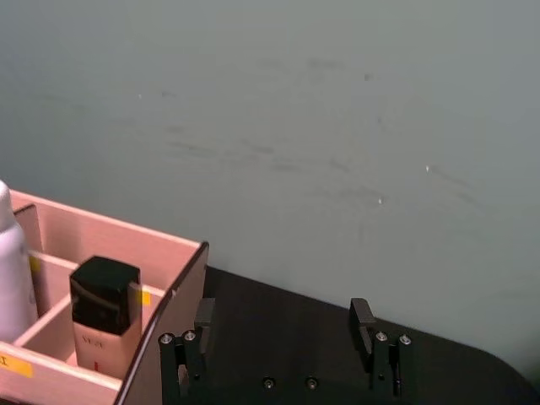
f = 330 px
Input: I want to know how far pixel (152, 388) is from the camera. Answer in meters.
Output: ~0.227 meters
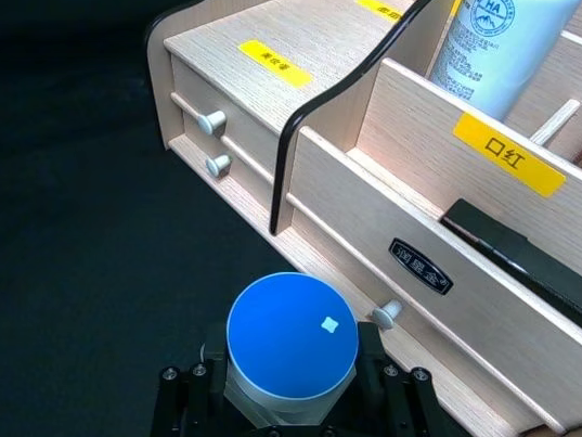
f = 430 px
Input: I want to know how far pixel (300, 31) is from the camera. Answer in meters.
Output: ~0.261 meters
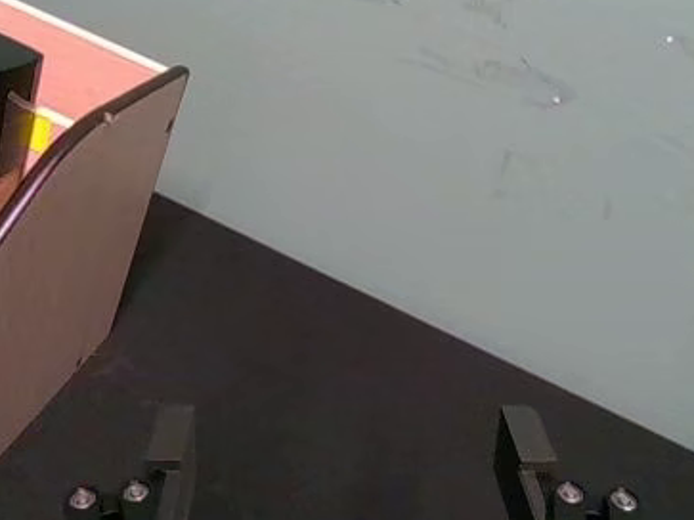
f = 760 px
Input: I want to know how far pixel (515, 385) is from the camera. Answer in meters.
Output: ~0.444 meters
